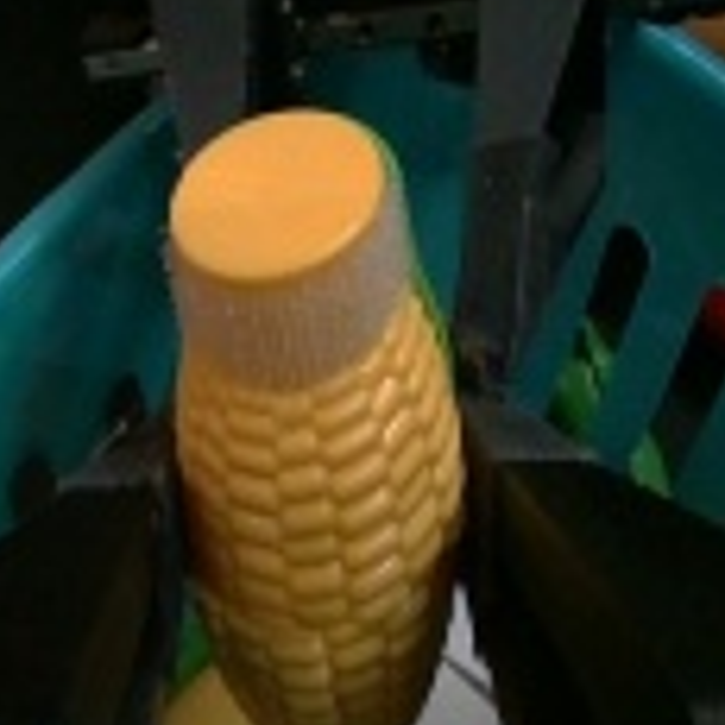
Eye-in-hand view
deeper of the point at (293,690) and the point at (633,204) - The point at (633,204).
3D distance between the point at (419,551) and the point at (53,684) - 5 centimetres.
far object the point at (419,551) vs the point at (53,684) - The point at (419,551).
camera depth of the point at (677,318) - 25 centimetres.
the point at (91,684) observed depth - 8 centimetres.
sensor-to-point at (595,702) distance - 9 centimetres.
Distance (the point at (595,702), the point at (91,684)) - 4 centimetres.
